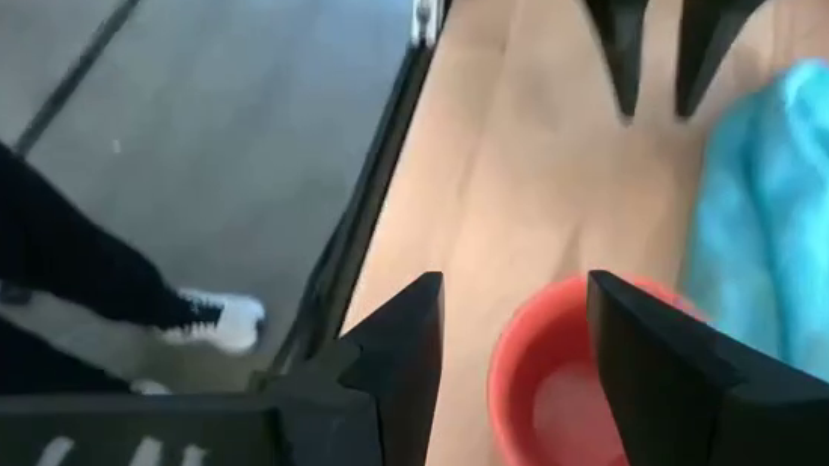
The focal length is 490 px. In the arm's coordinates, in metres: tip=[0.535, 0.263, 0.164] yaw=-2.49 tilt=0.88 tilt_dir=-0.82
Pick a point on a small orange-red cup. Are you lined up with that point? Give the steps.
Small orange-red cup: pixel (578, 386)
Spot straight below the gripper: (533, 399)
Error right in the picture ~ 0.023 m
Error up in the picture ~ 0.007 m
Picture right, in the arm's axes = (cos(yaw), sin(yaw)) = (cos(-2.49), sin(-2.49)) = (-0.795, -0.606)
Picture up, in the arm's axes = (-sin(yaw), cos(yaw)) = (0.606, -0.795)
Move = error right * picture right + error up * picture up = 0.023 * (-0.795, -0.606) + 0.007 * (0.606, -0.795) = (-0.014, -0.020) m
New position = tip + move = (0.535, 0.263) + (-0.014, -0.020) = (0.521, 0.243) m
Distance to move = sqrt((-0.014)**2 + (-0.020)**2) = 0.024 m
Lined up (within 0.02 m)? 0.024 >= 0.02, so no
